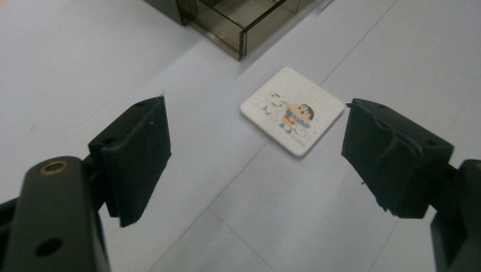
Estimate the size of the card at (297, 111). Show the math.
Real span ≈ 5.8 cm
Endpoints: (264, 85), (324, 133)
Span in the image = √((324 − 264)² + (133 − 85)²) = 77 px
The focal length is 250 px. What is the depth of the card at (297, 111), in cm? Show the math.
Depth = focal length × real span / span in the image = 250 × 5.8 / 77 = 18.8 cm
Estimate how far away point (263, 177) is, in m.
0.161
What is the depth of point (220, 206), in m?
0.154
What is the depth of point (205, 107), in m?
0.187
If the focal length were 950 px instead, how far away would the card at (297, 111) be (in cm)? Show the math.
Depth = focal length × real span / span in the image = 950 × 5.8 / 77 = 71.6 cm
